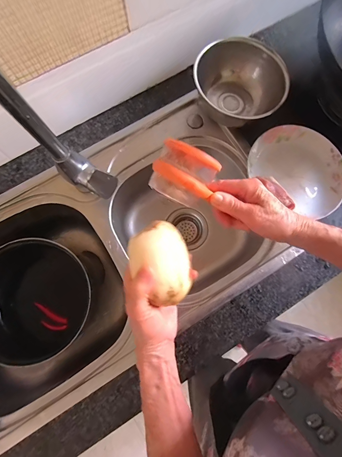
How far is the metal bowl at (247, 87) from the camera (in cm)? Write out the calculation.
Opposite edges: (194, 82), (290, 82)
Real span ≈ 19.6 cm
Span in pixels = 290 − 194 = 96 px
Focal length ≈ 260 px
Depth = focal length × real span ÷ span in pixels = 260 × 19.6 ÷ 96 = 53.1 cm
